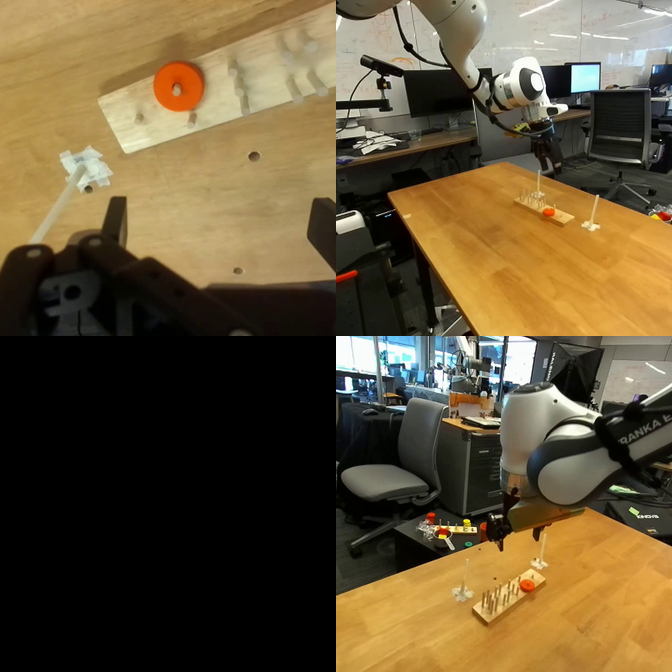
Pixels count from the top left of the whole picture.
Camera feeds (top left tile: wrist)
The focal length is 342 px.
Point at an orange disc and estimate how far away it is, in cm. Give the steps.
Location: (189, 86)
Endpoints: (153, 86), (204, 86)
Apparent span = 204 − 153 = 51 px
Real span ≈ 3.6 cm
Distance from the camera = focal length × real span ÷ apparent span = 342 × 3.6 ÷ 51 = 24.1 cm
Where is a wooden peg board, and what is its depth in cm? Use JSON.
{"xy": [217, 88], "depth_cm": 25.7}
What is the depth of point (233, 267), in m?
0.358
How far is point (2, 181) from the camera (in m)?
0.357
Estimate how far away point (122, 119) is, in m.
0.286
